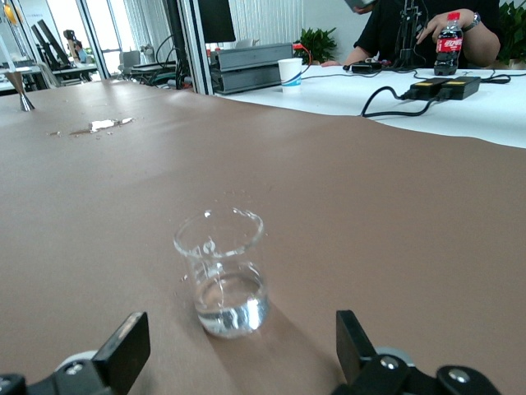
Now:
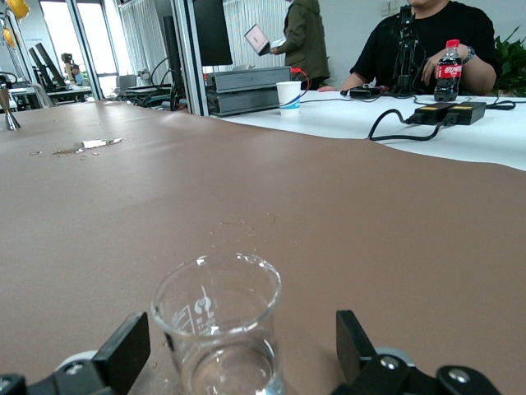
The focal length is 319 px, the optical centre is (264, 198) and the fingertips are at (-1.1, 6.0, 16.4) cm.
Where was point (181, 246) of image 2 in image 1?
[191, 211]
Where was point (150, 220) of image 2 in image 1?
[164, 191]
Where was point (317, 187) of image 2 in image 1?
[310, 160]
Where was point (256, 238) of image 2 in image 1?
[254, 204]
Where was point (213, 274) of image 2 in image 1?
[216, 228]
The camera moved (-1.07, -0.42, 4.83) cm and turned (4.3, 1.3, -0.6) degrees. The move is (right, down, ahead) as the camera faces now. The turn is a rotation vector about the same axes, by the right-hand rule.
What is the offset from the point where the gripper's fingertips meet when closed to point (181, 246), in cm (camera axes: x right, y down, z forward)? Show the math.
Match in image 1: (191, 211)
Lens distortion: small
With the camera's turn undone = (191, 211) rotated by (-4.3, -1.3, 0.6) degrees = (183, 234)
Parallax in y = 234 - 246 = -12 px
Pixels from centre = 234 - 198 = 36 px
Depth = (focal length × move down - pixels from centre × move ahead) / parallax = (319 × (-0.42) - 36 × 4.83) / (-12) = (-133.98 - 173.88) / (-12) = -307.86 / (-12) = 25.7 cm
Right of the camera = (x - centre x) × depth / focal length = (181 - 264) × 25.7 / 319 = -6.7 cm
Down from the camera = (y - centre y) × depth / focal length = (246 - 198) × 25.7 / 319 = 3.9 cm
Offset = (right, down, depth) - fingertips = (-6.7, 3.9, 25.7) - (-1.1, 6.0, 16.4) = (-5.6, -2.1, 9.3) cm
Between the fingers? no
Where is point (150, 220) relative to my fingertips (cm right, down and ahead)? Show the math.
Match in image 1: (164, 191)
Lens distortion: small
With the camera's turn undone = (164, 191) rotated by (-4.3, -1.3, 0.6) degrees = (156, 214)
Parallax in x = 156 - 150 = 6 px, too small to triangulate
Estimated depth ≈ 31.4 cm
Right of the camera = (x - centre x) × depth / focal length = (150 - 264) × 31.4 / 319 = -11.2 cm
Down from the camera = (y - centre y) × depth / focal length = (220 - 198) × 31.4 / 319 = 2.2 cm
Offset = (right, down, depth) - fingertips = (-11.2, 2.2, 31.4) - (-1.1, 6.0, 16.4) = (-10.1, -3.8, 15.0) cm
Between the fingers? no
